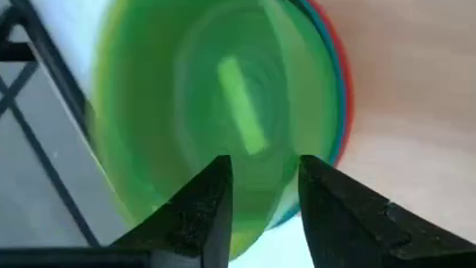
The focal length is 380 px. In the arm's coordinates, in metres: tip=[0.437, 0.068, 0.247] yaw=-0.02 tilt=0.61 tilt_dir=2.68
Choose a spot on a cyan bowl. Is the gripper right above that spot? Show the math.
Cyan bowl: pixel (306, 1)
Going straight down, the gripper lands at: (353, 129)
Gap right in the picture ≈ -0.004 m
Gap up in the picture ≈ 0.055 m
Picture right, in the arm's axes = (cos(yaw), sin(yaw)) = (cos(-0.02), sin(-0.02)) = (1.000, -0.020)
Picture up, in the arm's axes = (-sin(yaw), cos(yaw)) = (0.020, 1.000)
Move = gap right × picture right + gap up × picture up = -0.004 × (1.000, -0.020) + 0.055 × (0.020, 1.000) = (-0.003, 0.055) m
Target = tip + move = (0.437, 0.068) + (-0.003, 0.055) = (0.434, 0.123) m
Length of the move = √((-0.003)² + 0.055²) = 0.055 m
Lined up (within 0.02 m)? 0.055 ≥ 0.02, so no
